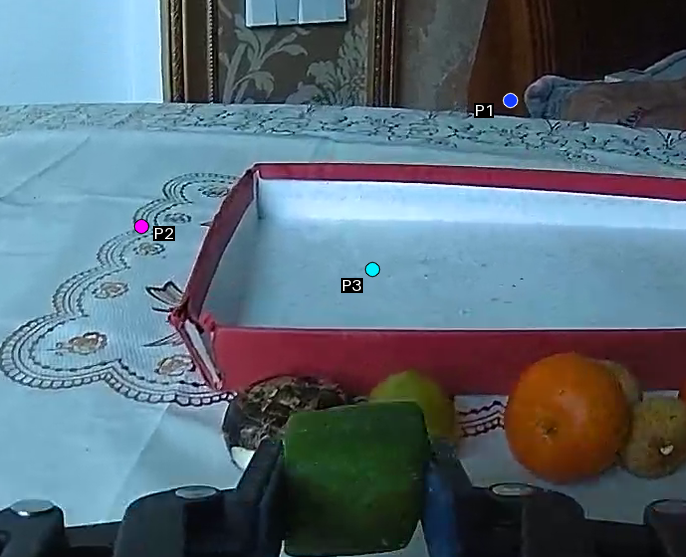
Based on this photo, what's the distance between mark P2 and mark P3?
14.8 centimeters
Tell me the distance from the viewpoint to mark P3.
39.1 centimeters
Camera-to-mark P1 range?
132.4 centimeters
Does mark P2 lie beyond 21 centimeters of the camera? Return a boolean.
True
